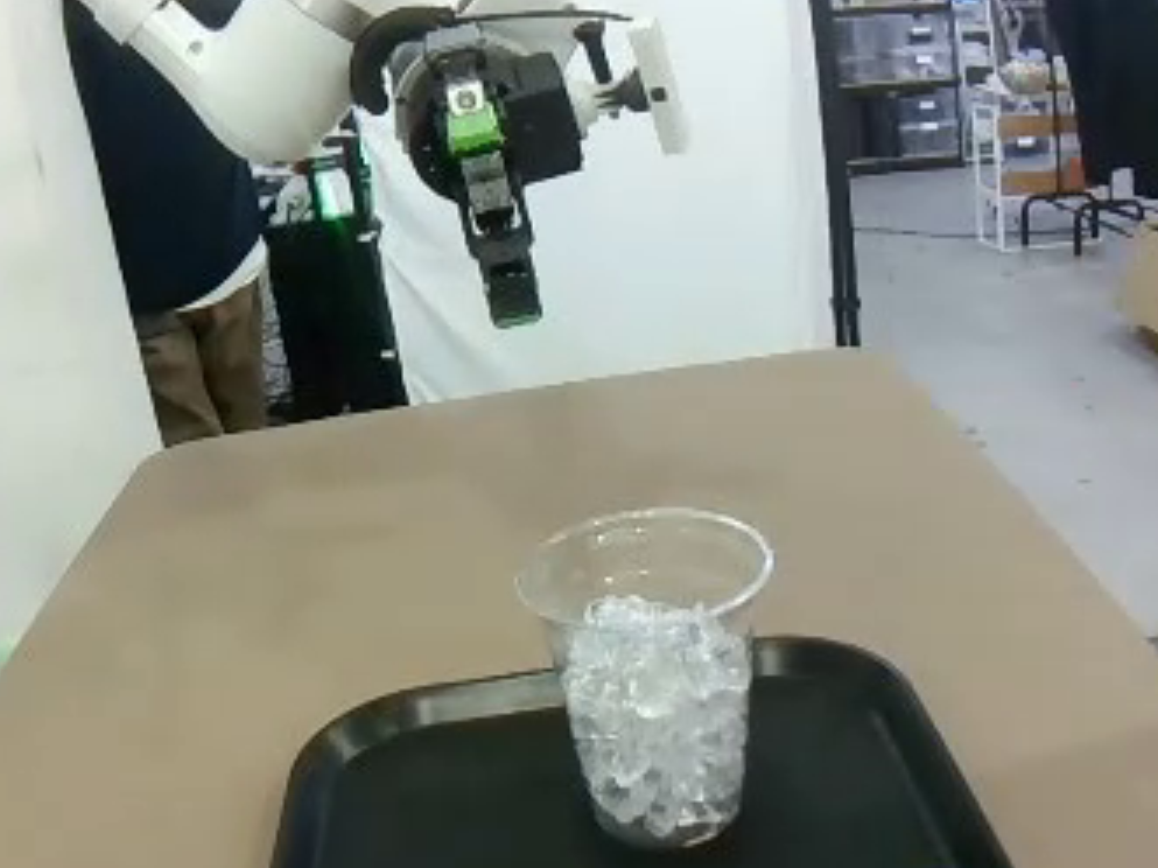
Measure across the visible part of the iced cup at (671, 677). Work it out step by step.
Physical size ≈ 7.0 cm
Edges: (557, 663), (751, 688)
Size in pixels = sqrt((751 - 557)^2 + (688 - 663)^2) = 196 px
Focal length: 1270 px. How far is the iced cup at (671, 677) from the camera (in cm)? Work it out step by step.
Distance from the camera = focal length * physical size / size in pixels = 1270 * 7.0 / 196 = 45.4 cm
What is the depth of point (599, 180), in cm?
234.2
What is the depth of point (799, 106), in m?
2.29
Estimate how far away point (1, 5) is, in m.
1.68
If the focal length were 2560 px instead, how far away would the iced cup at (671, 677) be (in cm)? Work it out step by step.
Distance from the camera = focal length * physical size / size in pixels = 2560 * 7.0 / 196 = 91.4 cm
